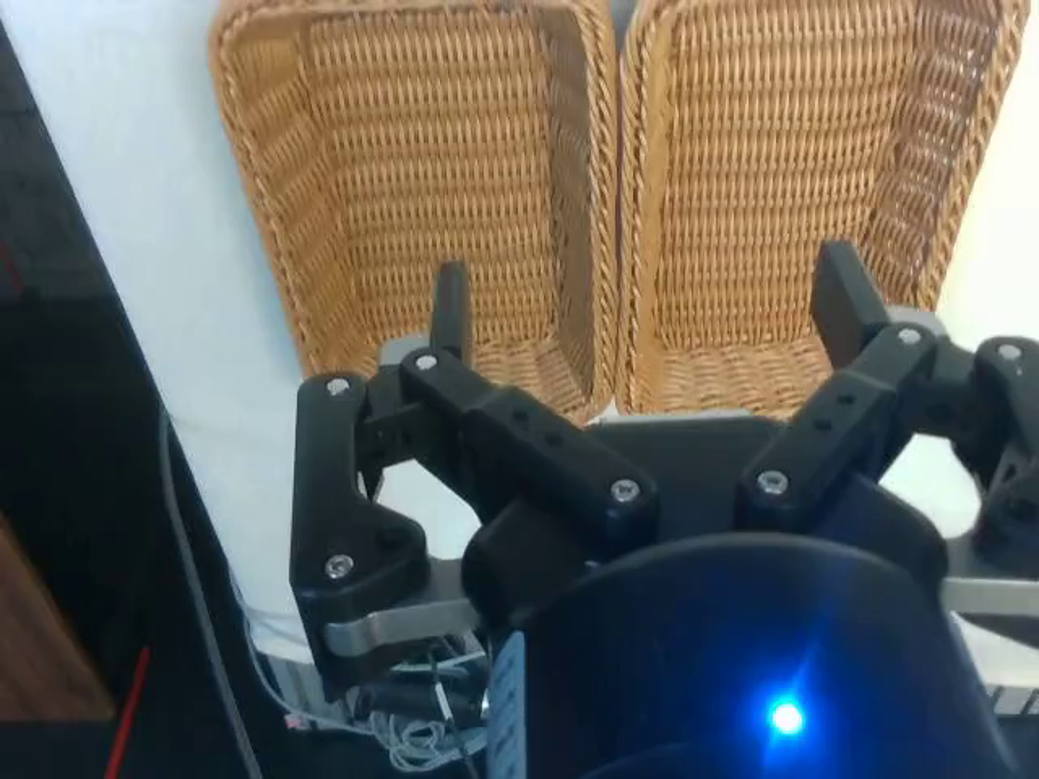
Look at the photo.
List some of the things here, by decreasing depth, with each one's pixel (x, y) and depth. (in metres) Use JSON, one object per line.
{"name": "brown wicker basket", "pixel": [379, 145], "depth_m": 0.577}
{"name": "brown wicker basket", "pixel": [755, 133], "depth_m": 0.569}

